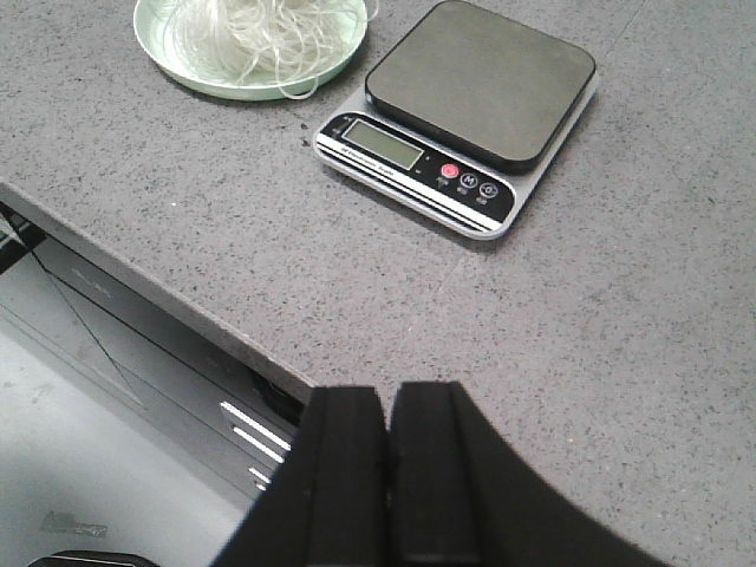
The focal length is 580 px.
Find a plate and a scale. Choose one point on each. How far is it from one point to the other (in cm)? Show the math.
Plate: at (356, 30), depth ≈ 47.2 cm
Scale: at (455, 124), depth ≈ 39.7 cm
Difference in the image plane ≈ 11.8 cm
Depth difference = 47.2 - 39.7 = 7.5 cm
Distance = sqrt(difference in the image plane^2 + depth difference^2) = sqrt(11.8^2 + 7.5^2) = 14.0 cm
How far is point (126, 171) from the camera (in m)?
0.397
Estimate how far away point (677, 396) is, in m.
0.340
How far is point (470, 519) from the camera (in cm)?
7.6
